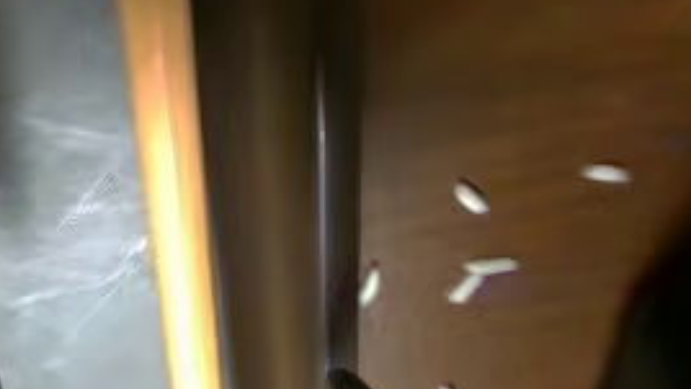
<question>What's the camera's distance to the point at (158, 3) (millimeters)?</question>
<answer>85mm</answer>
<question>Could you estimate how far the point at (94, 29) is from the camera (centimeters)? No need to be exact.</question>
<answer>9cm</answer>
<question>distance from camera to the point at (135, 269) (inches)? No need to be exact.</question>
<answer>4in</answer>
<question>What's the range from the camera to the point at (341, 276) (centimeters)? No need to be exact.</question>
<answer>12cm</answer>
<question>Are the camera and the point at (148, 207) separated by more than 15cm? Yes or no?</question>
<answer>no</answer>
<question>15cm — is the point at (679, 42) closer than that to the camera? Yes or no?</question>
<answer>yes</answer>
